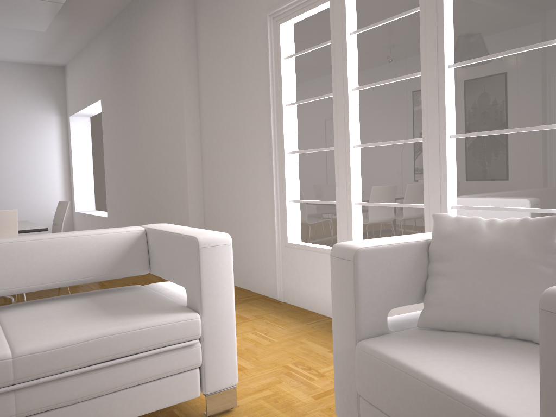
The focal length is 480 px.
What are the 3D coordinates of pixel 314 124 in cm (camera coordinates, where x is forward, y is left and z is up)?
(382, -29, 58)

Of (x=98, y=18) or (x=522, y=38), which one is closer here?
(x=522, y=38)

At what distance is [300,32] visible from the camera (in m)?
3.89

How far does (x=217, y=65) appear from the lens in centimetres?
496

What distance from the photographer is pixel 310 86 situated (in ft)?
12.6

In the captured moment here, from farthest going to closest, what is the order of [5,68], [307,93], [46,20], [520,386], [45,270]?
1. [5,68]
2. [46,20]
3. [307,93]
4. [45,270]
5. [520,386]

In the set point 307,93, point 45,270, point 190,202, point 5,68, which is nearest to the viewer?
point 45,270

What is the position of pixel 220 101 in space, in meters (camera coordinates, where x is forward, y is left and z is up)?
(4.94, 0.59, 1.00)

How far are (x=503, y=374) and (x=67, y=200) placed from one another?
9.94 metres

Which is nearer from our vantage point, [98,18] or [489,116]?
[489,116]

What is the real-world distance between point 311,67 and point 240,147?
3.95 feet

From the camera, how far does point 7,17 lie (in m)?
6.36

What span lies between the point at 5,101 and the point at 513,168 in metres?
9.56

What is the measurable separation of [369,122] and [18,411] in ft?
8.48

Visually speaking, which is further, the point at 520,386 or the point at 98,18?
the point at 98,18

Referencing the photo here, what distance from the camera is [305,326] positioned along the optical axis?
3532 mm

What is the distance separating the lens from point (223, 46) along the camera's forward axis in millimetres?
4824

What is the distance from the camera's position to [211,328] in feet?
7.22

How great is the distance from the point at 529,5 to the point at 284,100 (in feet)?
6.80

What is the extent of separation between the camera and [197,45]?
17.4 ft

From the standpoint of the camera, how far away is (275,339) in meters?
3.27

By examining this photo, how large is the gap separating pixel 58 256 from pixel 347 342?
1.50m

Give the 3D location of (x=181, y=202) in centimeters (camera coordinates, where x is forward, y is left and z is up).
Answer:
(547, 110, -4)
